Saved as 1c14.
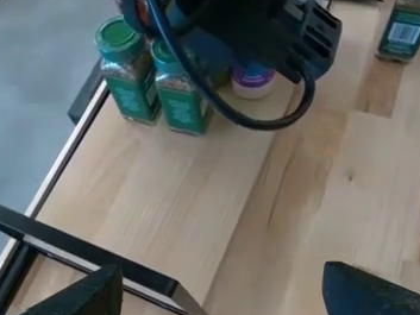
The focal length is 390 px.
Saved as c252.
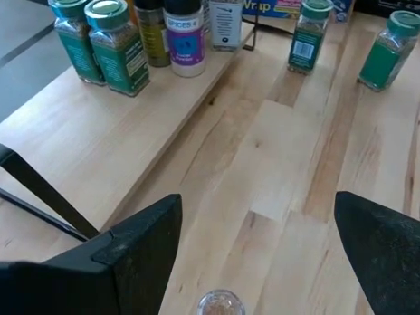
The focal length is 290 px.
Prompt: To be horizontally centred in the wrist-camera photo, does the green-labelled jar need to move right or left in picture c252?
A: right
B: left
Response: B: left

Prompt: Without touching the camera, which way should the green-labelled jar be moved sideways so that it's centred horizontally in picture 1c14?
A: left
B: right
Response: B: right

